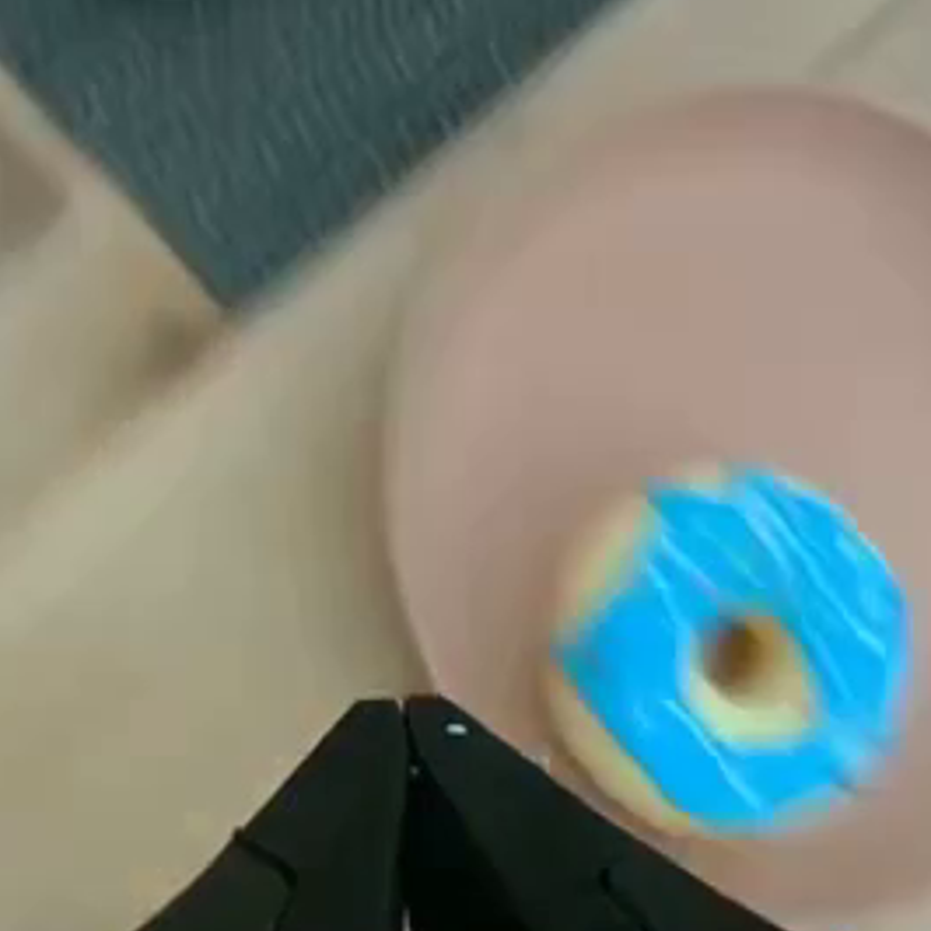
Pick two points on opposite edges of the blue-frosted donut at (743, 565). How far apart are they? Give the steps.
Physical size ≈ 7.5 cm
Opposite edges: (610, 573), (881, 759)
Apparent size = √((881 - 610)² + (759 - 573)²) = 329 px
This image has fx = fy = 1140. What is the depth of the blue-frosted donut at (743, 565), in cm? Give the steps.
Depth = focal length × physical size / apparent size = 1140 × 7.5 / 329 = 26.0 cm
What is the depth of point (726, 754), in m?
0.243
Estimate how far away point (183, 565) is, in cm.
25.3
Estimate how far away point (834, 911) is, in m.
0.256
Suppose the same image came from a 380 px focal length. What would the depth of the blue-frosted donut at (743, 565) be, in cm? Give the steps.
Depth = focal length × physical size / apparent size = 380 × 7.5 / 329 = 8.7 cm
